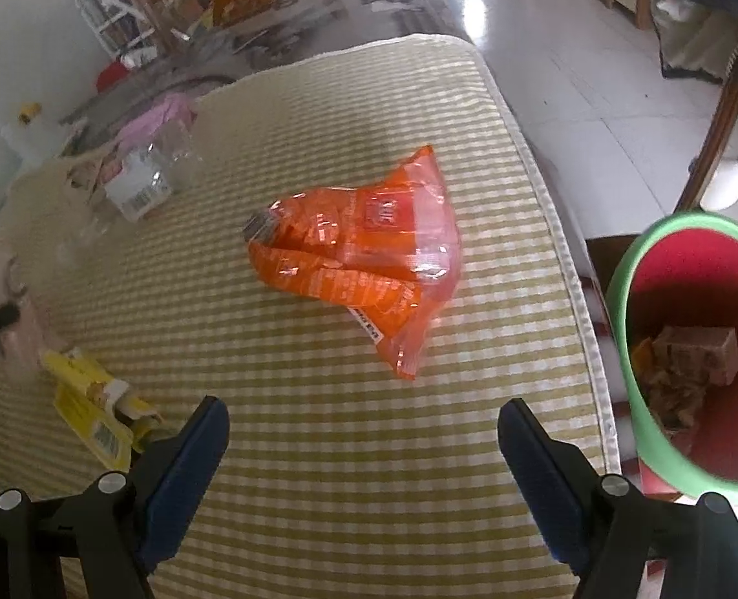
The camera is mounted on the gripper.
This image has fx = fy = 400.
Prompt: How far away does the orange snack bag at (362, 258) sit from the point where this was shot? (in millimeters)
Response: approximately 194 mm

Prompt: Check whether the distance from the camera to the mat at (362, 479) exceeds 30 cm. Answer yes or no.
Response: no

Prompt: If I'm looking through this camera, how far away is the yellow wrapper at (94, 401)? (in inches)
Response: approximately 7.1 in

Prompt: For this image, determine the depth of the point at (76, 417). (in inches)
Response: approximately 8.3 in

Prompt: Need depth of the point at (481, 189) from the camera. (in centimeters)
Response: approximately 23.8 cm

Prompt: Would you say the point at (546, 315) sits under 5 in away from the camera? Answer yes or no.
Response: no

